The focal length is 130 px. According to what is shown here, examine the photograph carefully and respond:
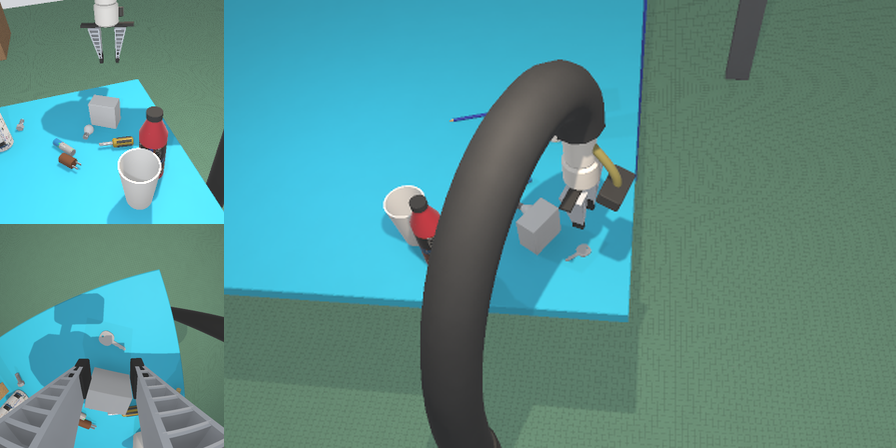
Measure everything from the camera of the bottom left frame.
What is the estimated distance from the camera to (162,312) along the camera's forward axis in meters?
0.221

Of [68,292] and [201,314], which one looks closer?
[201,314]

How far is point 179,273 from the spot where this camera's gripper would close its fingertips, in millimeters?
1144

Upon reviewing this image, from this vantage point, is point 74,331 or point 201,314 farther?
point 201,314

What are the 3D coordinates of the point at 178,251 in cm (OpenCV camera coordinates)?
(56.0, -74.0, 87.4)

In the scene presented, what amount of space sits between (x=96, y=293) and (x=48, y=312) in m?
0.100

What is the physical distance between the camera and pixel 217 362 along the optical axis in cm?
112.8

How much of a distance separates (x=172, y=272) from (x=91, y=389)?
43.34 inches

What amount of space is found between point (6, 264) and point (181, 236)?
1.777 m

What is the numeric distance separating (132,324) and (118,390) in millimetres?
116

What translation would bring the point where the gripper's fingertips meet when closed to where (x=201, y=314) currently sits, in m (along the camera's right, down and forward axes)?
(0.389, -0.121, 0.365)

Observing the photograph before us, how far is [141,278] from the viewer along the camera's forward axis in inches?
8.18

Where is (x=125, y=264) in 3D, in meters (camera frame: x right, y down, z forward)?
(0.098, -0.572, 0.944)

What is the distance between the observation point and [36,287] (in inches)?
40.23

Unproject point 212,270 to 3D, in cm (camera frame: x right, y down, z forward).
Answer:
(93.6, -63.6, 88.3)

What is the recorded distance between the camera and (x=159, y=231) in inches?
32.89

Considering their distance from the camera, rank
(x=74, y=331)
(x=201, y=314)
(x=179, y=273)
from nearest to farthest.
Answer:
(x=74, y=331) → (x=201, y=314) → (x=179, y=273)

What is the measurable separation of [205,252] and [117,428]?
145.3 cm

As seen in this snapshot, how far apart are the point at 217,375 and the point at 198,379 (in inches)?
11.99

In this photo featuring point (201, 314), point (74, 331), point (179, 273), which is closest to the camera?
point (74, 331)

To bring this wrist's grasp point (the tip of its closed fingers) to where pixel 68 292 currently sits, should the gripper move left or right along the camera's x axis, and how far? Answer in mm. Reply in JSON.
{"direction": "left", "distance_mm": 368}

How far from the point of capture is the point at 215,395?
1.258m

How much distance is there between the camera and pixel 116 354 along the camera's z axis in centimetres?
24.7

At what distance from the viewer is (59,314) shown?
23.2cm

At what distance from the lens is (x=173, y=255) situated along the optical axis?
89.1 centimetres
